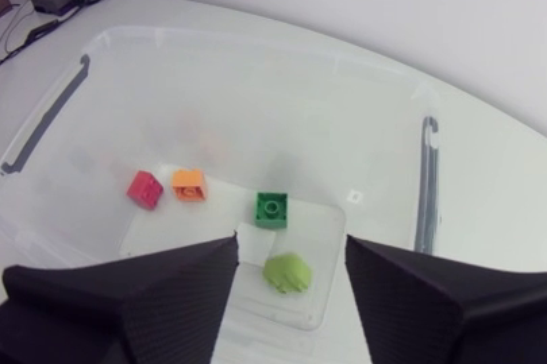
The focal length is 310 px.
Looking at the image, the pink brick at pixel column 143, row 189 is positioned relative to the lime brick at pixel column 287, row 271 in this vertical direction: up.
Horizontal move in the image needed to bring the pink brick at pixel column 143, row 189 to the lime brick at pixel column 287, row 271: right.
compared to the pink brick at pixel column 143, row 189, the container at pixel column 280, row 58 is more to the right in this shot.
The vertical direction in the picture that takes the lime brick at pixel column 287, row 271 to the container at pixel column 280, row 58 is up.
